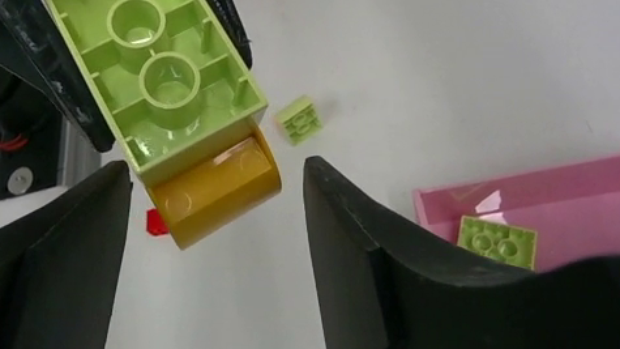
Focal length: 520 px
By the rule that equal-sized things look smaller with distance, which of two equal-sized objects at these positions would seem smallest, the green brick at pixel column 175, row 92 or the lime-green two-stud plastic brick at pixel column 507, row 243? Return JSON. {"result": "the lime-green two-stud plastic brick"}
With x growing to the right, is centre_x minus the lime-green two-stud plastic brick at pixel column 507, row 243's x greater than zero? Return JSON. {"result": "no"}
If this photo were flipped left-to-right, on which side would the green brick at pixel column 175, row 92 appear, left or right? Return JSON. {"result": "right"}
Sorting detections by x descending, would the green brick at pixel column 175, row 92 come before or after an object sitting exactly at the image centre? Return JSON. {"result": "after"}
